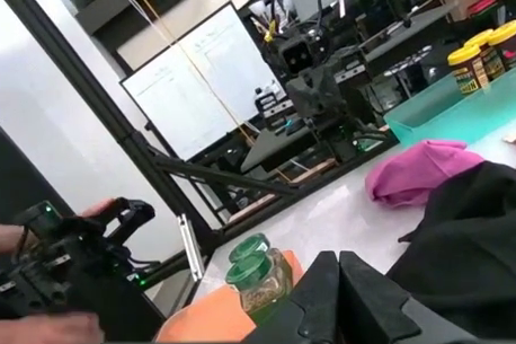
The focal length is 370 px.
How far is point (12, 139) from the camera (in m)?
2.047
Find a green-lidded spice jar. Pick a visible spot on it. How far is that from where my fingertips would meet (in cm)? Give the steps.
Where the fingertips would meet: at (340, 266), depth ~ 10.9 cm
Green-lidded spice jar: at (257, 276), depth ~ 33.1 cm
Forward = object depth - fingertip depth = 33.1 - 10.9 = 22.2 cm
Right of the fingertips ~ -5.4 cm
Down from the fingertips ~ 4.7 cm
Total distance = sqrt(forward**2 + right**2 + down**2) = sqrt(22.2**2 + (-5.4)**2 + 4.7**2) = 23.3 cm
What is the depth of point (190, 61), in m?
2.973
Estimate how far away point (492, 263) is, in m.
0.258
